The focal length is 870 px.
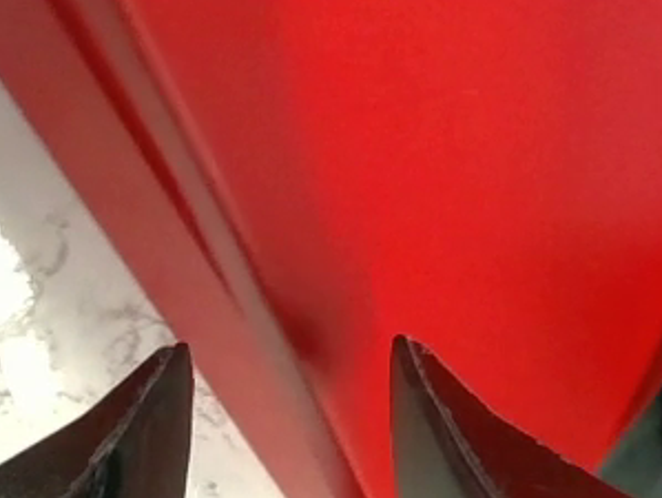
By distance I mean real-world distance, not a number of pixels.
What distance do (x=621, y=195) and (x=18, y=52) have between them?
160 mm

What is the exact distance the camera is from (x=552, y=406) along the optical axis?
0.240 metres

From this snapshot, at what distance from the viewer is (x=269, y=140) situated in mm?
148

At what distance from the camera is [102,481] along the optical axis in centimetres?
8.9

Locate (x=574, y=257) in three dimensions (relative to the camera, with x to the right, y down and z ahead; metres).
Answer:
(0.063, 0.002, 0.229)

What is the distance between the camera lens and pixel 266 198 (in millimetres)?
150

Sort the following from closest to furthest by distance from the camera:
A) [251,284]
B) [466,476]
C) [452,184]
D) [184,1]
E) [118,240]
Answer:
[466,476] < [184,1] < [251,284] < [452,184] < [118,240]

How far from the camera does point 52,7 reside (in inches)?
5.43

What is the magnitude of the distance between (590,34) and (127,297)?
0.132 meters

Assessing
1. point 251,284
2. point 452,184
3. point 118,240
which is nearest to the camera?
point 251,284

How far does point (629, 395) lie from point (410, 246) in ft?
0.431

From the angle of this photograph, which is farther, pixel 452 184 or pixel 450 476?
pixel 452 184

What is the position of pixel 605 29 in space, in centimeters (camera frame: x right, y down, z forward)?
(6.7, -5.3, 21.4)

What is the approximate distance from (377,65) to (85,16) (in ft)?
0.180

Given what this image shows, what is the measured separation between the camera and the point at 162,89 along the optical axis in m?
0.133

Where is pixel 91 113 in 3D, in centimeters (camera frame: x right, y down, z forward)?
(-4.4, -2.5, 15.8)

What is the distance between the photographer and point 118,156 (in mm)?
163

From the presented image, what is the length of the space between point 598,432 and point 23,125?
0.187 m

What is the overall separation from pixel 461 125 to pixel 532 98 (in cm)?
2.5

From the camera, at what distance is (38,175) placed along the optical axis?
0.199 metres

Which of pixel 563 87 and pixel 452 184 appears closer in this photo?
pixel 452 184

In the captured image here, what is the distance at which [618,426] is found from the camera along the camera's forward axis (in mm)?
274

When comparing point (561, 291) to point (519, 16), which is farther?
point (561, 291)
